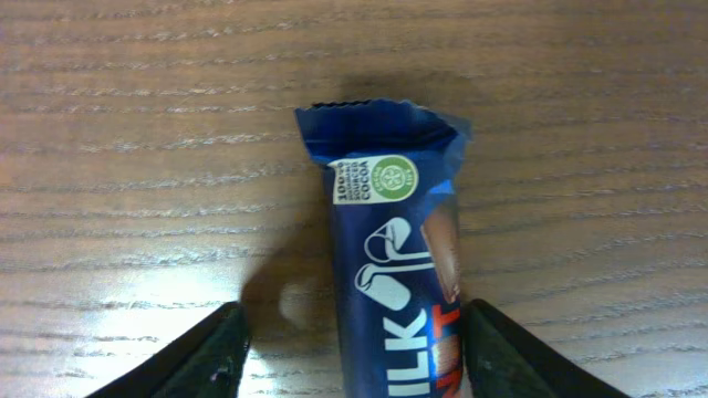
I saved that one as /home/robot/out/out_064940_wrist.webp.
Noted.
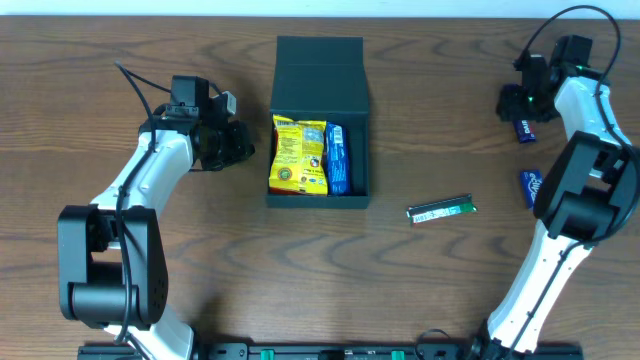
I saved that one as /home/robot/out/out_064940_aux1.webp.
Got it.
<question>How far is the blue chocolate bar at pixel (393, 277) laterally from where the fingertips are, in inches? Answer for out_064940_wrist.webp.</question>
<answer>Just about 0.4 in right.</answer>
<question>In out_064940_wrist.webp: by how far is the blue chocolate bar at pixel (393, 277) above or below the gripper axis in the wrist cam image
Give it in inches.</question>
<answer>Go 0.9 in up.</answer>
